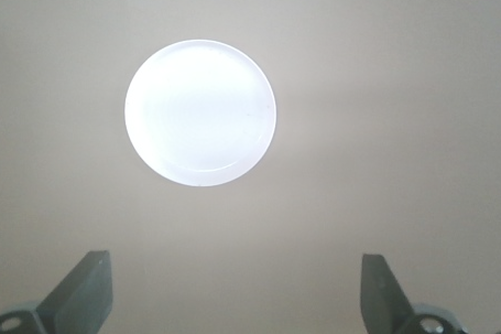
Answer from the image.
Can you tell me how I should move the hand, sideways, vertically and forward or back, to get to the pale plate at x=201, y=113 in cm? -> Left 7.0 cm, up 1.0 cm, forward 38.1 cm
